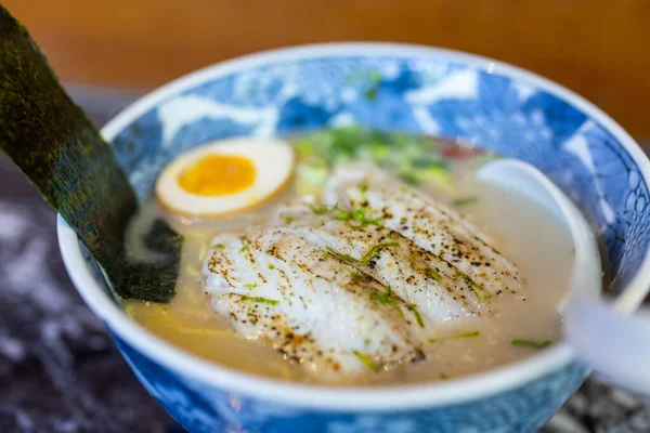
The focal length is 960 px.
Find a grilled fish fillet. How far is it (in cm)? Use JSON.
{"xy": [356, 276], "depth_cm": 30.3}
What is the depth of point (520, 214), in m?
0.360
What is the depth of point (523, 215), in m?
0.359
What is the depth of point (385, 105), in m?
0.419
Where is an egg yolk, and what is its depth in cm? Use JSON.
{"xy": [218, 175], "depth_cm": 38.6}
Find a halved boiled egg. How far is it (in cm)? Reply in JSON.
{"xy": [225, 176], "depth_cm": 38.6}
